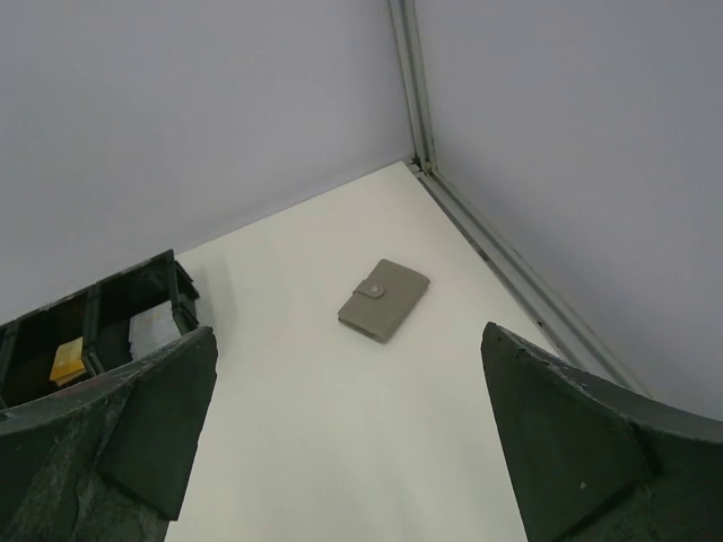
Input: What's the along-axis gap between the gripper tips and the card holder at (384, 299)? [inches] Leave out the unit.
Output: 10.2
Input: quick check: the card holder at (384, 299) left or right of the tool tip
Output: right
